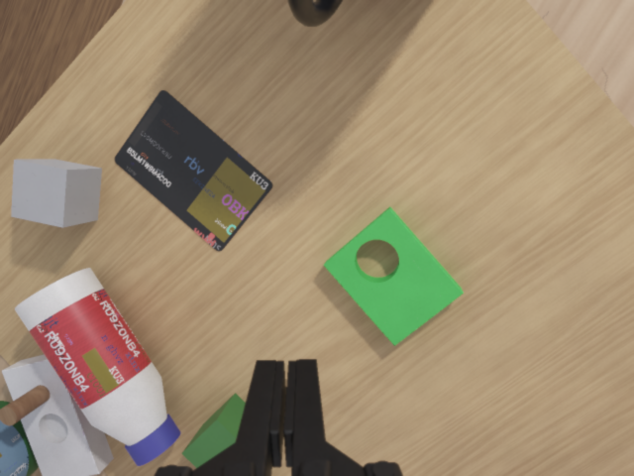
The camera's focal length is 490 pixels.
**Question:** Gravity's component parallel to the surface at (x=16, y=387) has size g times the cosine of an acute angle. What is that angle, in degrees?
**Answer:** 90

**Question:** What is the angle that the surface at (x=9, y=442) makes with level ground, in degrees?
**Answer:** 90

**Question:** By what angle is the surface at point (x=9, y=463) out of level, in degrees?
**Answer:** 90

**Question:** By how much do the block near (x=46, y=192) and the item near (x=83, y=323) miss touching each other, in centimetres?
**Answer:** 2.6

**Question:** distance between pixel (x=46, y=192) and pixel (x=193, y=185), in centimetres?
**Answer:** 7.9

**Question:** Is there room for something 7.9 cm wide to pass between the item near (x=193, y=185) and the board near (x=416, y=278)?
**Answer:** No.

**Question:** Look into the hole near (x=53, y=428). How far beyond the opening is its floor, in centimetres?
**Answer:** 0.7

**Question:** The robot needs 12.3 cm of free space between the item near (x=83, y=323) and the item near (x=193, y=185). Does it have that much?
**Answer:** No.

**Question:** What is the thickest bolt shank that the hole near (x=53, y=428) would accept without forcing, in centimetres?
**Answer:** 2.1

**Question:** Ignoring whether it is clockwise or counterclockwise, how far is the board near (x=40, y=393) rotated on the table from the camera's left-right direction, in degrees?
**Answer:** 73

